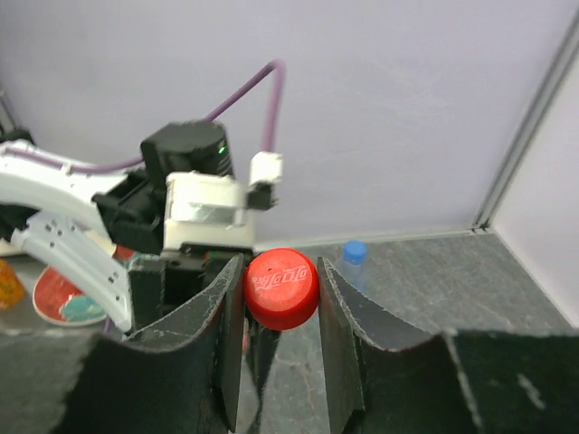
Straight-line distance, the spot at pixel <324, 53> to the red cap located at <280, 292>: 23.0 in.
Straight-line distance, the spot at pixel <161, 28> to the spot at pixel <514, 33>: 24.3 in.
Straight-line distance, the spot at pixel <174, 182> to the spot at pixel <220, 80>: 19.3 in.
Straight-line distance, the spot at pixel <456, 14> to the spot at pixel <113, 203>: 24.6 in.
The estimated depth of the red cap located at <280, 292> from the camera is 5.1 in.
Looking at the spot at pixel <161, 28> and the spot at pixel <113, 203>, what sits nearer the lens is the spot at pixel <113, 203>.
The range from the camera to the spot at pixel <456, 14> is 23.6 in.
